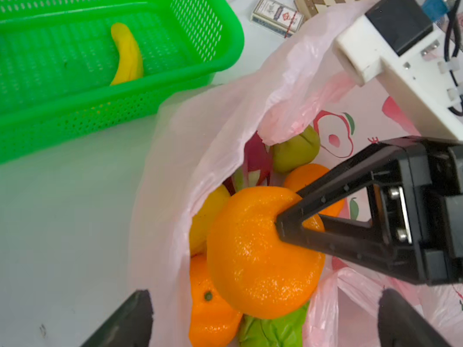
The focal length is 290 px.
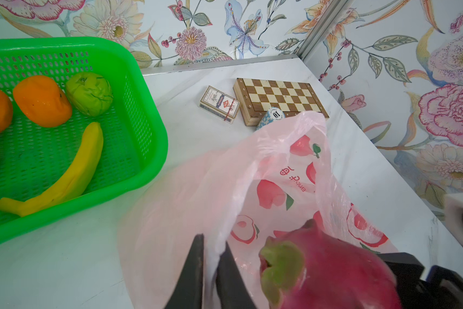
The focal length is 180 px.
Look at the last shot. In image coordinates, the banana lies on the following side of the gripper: left.
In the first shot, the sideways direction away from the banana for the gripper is right.
